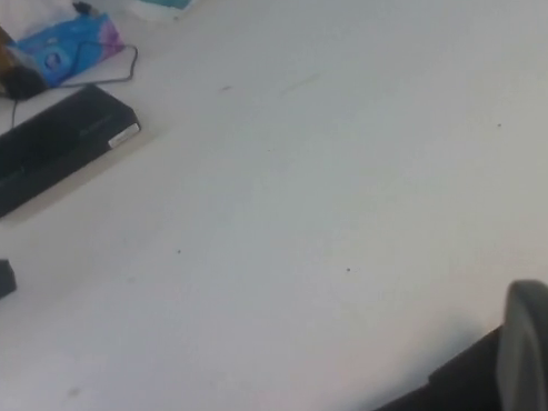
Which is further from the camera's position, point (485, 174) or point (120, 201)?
point (120, 201)

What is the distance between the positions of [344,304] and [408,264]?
6.3 cm

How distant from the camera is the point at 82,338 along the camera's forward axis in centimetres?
57.8

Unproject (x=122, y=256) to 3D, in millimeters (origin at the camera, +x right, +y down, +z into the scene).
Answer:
(-145, 48, 647)

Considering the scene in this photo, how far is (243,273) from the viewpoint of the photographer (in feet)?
1.921

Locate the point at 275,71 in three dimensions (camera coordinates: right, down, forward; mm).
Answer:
(1, -164, 815)

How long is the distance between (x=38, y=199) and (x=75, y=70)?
0.268 m

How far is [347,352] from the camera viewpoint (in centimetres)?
49.5

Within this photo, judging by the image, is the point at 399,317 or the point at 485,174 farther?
the point at 485,174

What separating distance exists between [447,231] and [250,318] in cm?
17.8

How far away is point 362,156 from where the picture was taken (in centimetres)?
65.1

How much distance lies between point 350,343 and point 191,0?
69.9 cm

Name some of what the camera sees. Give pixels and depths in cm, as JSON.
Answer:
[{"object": "flat black box", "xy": [48, 148], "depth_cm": 75.8}, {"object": "blue tissue pack", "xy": [62, 44], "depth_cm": 92.1}]

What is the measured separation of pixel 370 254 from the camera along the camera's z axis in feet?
1.832

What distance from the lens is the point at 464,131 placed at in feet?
2.079

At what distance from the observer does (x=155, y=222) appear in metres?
0.670

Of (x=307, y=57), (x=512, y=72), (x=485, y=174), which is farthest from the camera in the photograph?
(x=307, y=57)

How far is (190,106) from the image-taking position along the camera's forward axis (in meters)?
0.811
